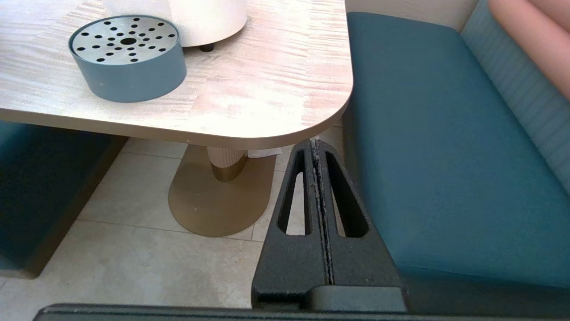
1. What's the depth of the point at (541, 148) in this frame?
0.811 m
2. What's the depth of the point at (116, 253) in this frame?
0.943 m
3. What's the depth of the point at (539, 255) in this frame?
0.589 m
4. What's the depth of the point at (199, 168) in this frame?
1.203 m
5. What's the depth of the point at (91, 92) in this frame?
0.352 m
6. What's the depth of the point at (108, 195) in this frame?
1.078 m
